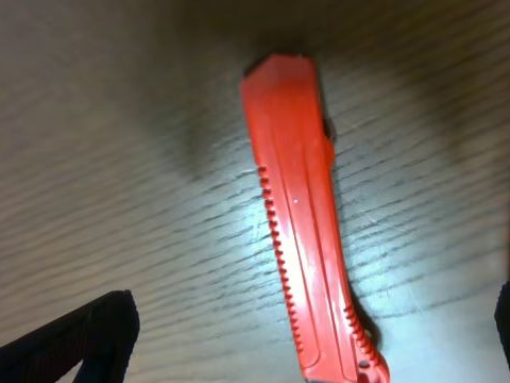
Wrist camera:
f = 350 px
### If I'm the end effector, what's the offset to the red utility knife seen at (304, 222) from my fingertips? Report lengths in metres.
0.001 m left / 0.012 m up / 0.030 m forward

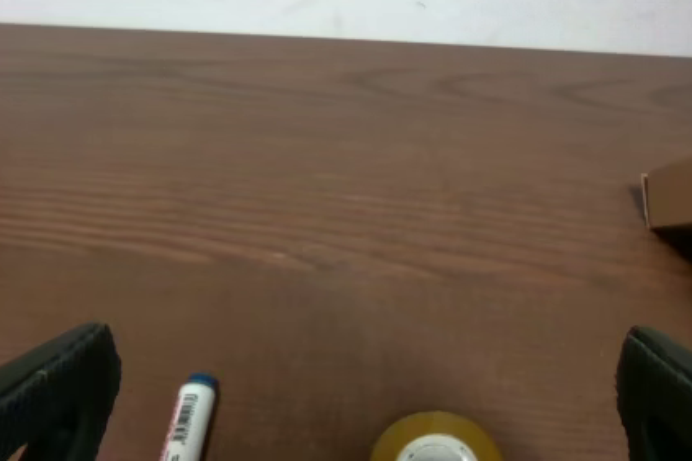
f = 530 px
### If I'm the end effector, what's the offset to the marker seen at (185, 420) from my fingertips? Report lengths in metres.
0.072 m left / 0.120 m down / 0.081 m forward

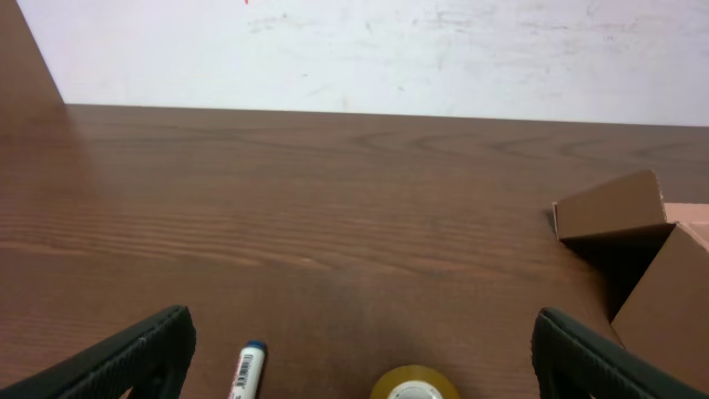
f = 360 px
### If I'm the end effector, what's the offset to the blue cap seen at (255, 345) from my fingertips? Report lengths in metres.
0.067 m left / 0.119 m down / 0.101 m forward

